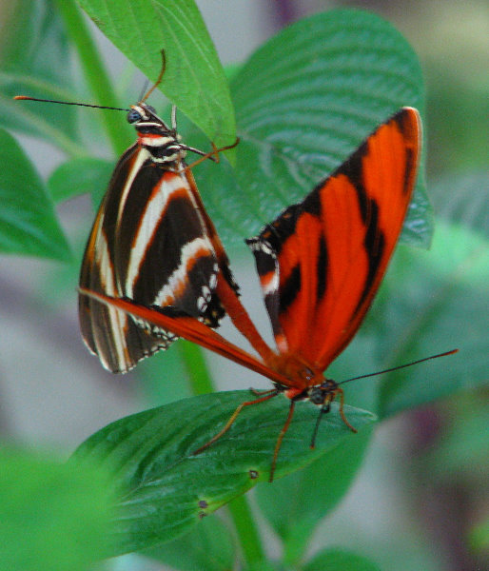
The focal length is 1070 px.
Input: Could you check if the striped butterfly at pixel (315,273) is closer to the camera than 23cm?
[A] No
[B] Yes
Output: [B] Yes
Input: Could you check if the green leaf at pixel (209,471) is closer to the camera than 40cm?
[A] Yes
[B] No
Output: [A] Yes
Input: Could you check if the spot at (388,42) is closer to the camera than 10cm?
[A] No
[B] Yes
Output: [A] No
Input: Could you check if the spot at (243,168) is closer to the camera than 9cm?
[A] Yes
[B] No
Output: [B] No
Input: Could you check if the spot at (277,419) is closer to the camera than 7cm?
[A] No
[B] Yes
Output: [A] No
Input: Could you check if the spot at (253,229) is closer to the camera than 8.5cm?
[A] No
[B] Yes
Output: [A] No
